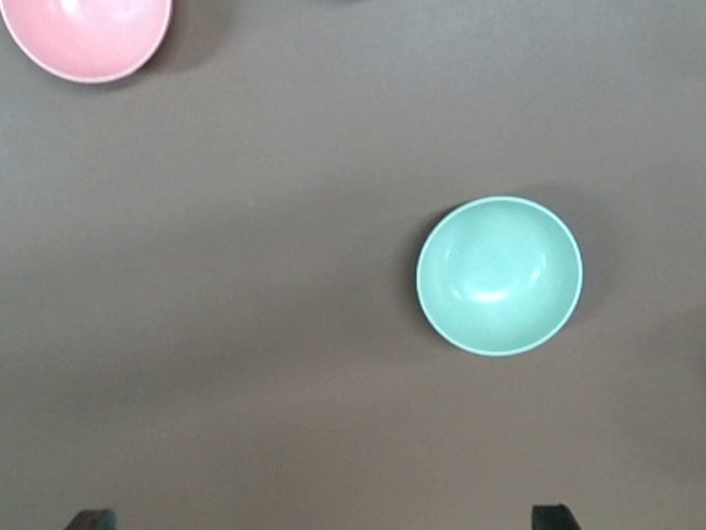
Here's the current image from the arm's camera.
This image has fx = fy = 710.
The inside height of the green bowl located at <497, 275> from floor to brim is 1.7 in.
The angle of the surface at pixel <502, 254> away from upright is 87°.
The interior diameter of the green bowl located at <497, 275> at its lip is 4.8 in.
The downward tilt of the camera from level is 75°.
